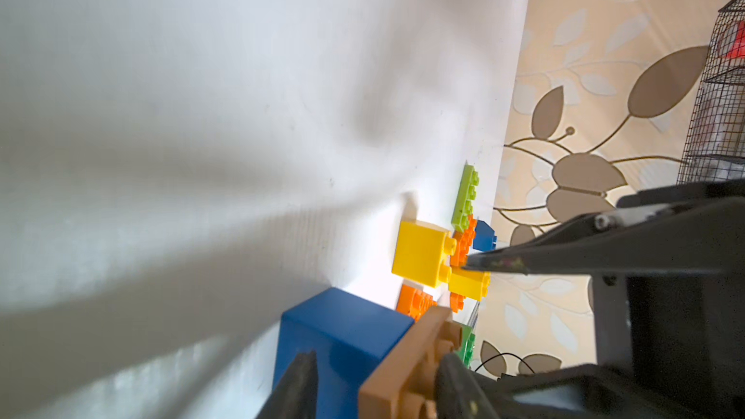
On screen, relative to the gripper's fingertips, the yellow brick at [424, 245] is higher.
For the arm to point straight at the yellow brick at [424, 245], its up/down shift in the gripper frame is 2.8 centimetres down.
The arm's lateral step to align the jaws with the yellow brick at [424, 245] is 2.8 centimetres to the right.
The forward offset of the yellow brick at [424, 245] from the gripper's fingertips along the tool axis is 9.5 centimetres.
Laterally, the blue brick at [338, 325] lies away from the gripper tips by 1.3 centimetres to the left.
